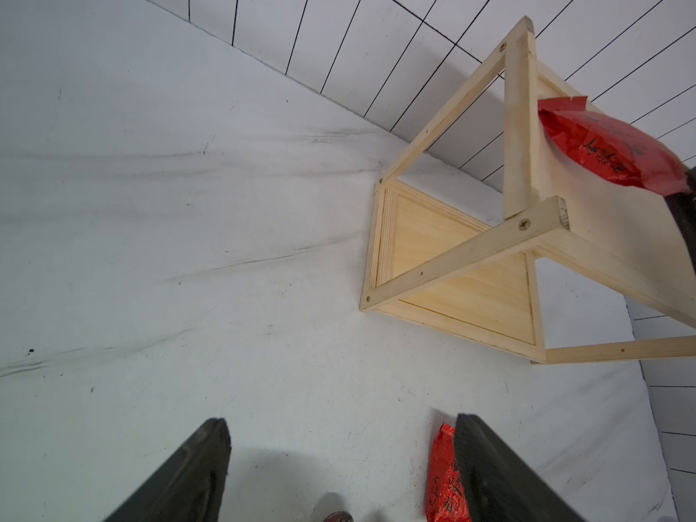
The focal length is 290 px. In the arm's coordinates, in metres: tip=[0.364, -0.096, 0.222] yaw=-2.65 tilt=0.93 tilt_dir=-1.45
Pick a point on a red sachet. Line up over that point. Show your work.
Red sachet: at (604, 144)
Where the gripper would land: (235, 401)
Offset right in the picture: about 0.188 m
Offset up in the picture: about 0.157 m
Picture right, in the arm's axes = (cos(yaw), sin(yaw)) = (cos(-2.65), sin(-2.65)) = (-0.882, -0.472)
Picture up, in the arm's axes = (-sin(yaw), cos(yaw)) = (0.472, -0.882)
Move = offset right * picture right + offset up * picture up = 0.188 * (-0.882, -0.472) + 0.157 * (0.472, -0.882) = (-0.092, -0.227) m
Goal = tip + move = (0.364, -0.096) + (-0.092, -0.227) = (0.272, -0.323) m
Distance to move = sqrt((-0.092)^2 + (-0.227)^2) = 0.245 m
Lined up already (within 0.02 m)? 0.245 >= 0.02, so no
